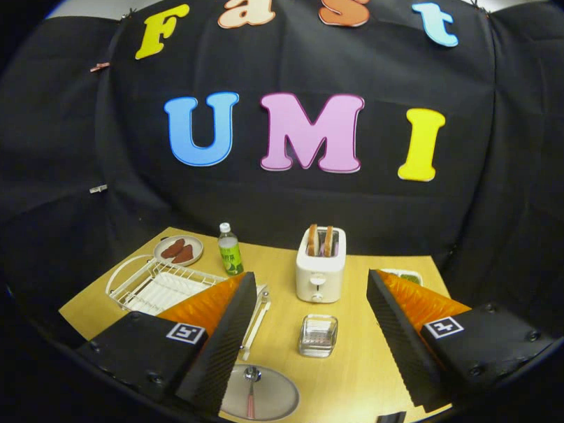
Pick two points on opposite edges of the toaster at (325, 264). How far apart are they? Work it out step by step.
Real span: about 11.1 cm
Edge pixels: (296, 262), (344, 266)
Apparent span = sqrt((344 - 296)^2 + (266 - 262)^2) = 48 px
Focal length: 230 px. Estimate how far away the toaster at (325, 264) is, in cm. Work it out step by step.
Distance from the camera = focal length * real span / apparent span = 230 * 11.1 / 48 = 53.2 cm
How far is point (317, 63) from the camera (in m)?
0.680
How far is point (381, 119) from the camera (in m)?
0.734
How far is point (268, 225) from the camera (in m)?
0.875
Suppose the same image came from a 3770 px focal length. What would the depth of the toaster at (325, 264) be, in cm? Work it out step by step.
Distance from the camera = focal length * real span / apparent span = 3770 * 11.1 / 48 = 871.8 cm
